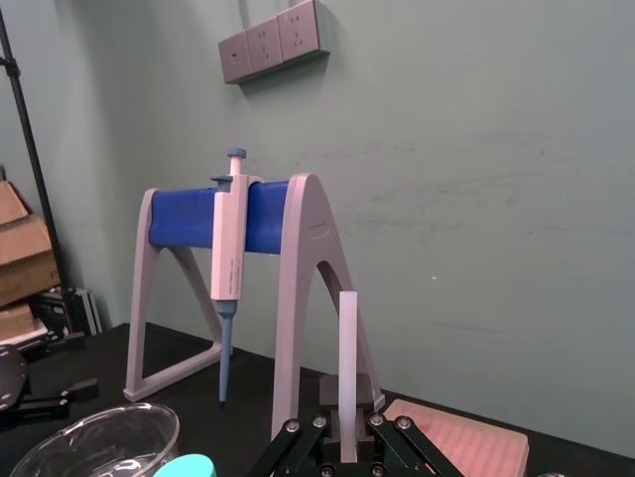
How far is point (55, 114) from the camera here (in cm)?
142.8

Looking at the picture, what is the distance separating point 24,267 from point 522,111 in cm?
177.2

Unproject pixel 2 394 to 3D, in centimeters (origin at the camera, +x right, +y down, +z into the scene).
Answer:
(-27.1, 12.7, 32.9)

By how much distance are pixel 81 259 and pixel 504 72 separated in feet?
5.334

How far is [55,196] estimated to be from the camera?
158.9 centimetres

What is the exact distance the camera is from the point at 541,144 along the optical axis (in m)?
0.564

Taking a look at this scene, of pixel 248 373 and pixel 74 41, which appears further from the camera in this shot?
pixel 74 41

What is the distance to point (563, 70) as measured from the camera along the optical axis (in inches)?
20.86

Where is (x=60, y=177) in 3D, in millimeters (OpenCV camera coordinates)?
(-1029, -265, 1525)

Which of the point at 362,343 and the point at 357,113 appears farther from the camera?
the point at 357,113

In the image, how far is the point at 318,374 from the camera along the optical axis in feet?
1.773

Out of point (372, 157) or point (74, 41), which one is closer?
point (372, 157)

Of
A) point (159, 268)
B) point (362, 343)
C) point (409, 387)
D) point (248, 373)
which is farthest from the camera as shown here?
point (159, 268)

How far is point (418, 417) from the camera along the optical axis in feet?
1.128

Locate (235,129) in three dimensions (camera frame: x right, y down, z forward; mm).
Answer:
(-201, -269, 913)

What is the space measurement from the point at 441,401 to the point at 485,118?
0.524 meters

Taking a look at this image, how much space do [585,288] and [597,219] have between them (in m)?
0.105

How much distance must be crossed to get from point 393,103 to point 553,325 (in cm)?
44.8

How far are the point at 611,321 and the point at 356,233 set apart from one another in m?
0.435

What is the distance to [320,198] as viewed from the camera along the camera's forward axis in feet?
1.165

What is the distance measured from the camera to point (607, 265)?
550mm

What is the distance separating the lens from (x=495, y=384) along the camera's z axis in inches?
26.98

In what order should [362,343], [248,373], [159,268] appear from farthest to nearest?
[159,268] → [248,373] → [362,343]
